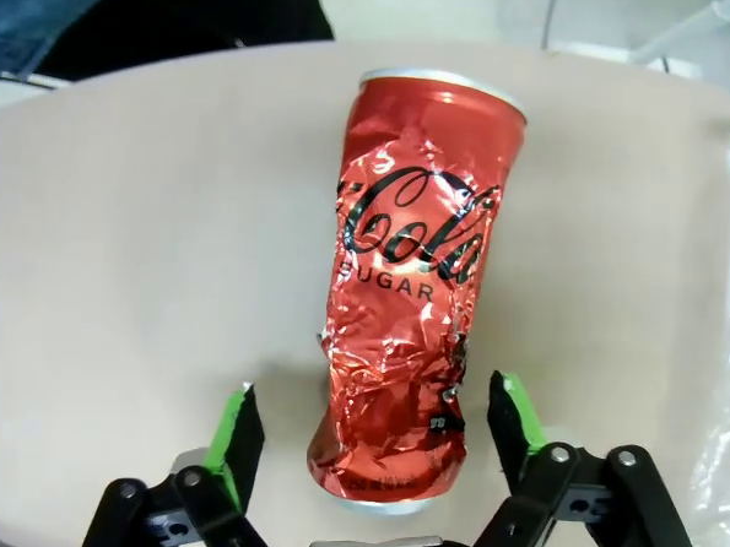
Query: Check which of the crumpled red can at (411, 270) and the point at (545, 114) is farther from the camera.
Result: point at (545, 114)
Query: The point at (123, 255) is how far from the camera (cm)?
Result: 15.2
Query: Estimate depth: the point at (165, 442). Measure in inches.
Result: 6.3
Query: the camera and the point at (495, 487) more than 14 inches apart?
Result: No.
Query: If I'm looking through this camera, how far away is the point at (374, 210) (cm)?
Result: 10.7
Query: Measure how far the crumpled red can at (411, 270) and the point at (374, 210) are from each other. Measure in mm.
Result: 17
